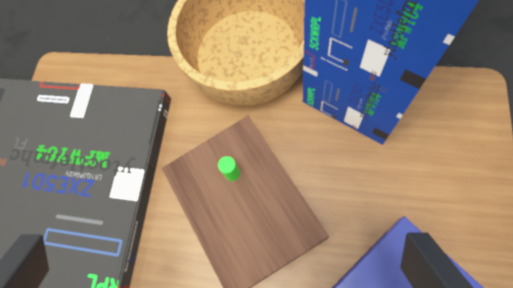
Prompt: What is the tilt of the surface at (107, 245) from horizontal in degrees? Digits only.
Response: 0

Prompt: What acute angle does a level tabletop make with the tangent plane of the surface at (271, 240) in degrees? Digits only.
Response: 0

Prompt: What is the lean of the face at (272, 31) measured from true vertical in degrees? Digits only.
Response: 90

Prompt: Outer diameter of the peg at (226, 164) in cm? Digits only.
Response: 0.8

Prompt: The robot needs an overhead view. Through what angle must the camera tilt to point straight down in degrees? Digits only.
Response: 19

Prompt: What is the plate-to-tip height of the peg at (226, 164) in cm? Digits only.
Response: 1.9

